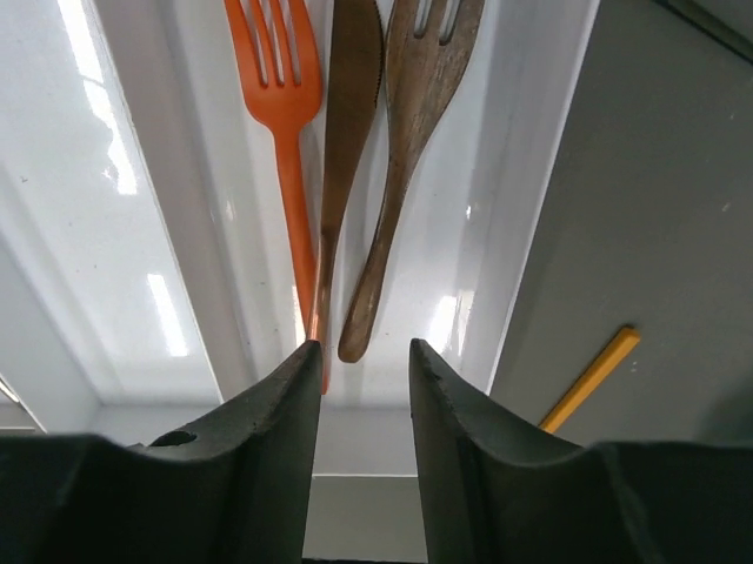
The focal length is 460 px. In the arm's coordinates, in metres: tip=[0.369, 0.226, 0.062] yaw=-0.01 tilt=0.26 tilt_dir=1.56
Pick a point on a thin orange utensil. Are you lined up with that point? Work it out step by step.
Thin orange utensil: pixel (284, 102)
Going straight down, the gripper lands at: (365, 287)
Gap right in the image ≈ -0.024 m
Gap up in the image ≈ 0.069 m
Image right, in the arm's axes = (cos(yaw), sin(yaw)) = (cos(-0.01), sin(-0.01)) = (1.000, -0.010)
Image up, in the arm's axes = (-sin(yaw), cos(yaw)) = (0.010, 1.000)
Move = gap right × image right + gap up × image up = -0.024 × (1.000, -0.010) + 0.069 × (0.010, 1.000) = (-0.023, 0.069) m
Target = tip + move = (0.369, 0.226) + (-0.023, 0.069) = (0.346, 0.295) m
Distance to move = √((-0.023)² + 0.069²) = 0.073 m
Lined up (within 0.02 m)? 0.073 ≥ 0.02, so no
